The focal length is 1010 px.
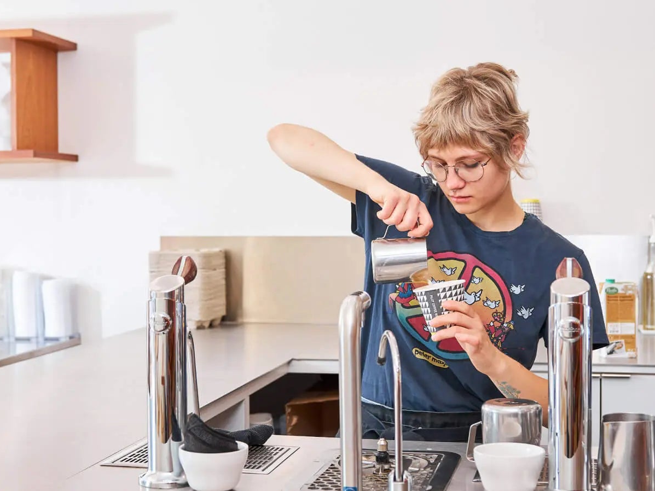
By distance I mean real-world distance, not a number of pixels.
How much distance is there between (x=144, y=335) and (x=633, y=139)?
1.61 metres

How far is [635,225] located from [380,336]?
5.25 feet

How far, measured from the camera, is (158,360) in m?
1.27

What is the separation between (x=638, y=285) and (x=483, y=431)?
75.5 inches

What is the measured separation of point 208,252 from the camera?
3.22 metres

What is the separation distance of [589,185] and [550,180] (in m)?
0.12

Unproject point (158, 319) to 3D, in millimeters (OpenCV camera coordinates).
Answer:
(-212, 93, 1263)

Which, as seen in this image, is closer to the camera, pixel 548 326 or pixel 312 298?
pixel 548 326

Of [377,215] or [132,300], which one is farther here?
[132,300]

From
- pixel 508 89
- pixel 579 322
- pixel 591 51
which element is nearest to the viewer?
pixel 579 322

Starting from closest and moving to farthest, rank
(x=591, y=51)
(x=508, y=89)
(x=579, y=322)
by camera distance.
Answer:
(x=579, y=322) → (x=508, y=89) → (x=591, y=51)

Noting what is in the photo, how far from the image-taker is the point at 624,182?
10.2 ft

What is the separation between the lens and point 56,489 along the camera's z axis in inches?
50.2

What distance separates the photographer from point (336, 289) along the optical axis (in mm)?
3278

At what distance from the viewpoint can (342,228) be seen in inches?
130

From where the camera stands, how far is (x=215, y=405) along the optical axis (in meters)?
2.01

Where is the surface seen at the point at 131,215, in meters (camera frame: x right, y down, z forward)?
(-0.67, -0.10, 3.42)

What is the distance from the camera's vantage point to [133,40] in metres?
3.39

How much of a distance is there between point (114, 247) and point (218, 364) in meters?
1.10

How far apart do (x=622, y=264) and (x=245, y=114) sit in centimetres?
130

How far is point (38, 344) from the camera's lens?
129 inches

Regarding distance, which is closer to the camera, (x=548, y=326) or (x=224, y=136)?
(x=548, y=326)

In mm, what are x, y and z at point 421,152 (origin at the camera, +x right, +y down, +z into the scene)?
(159, -157, 1698)
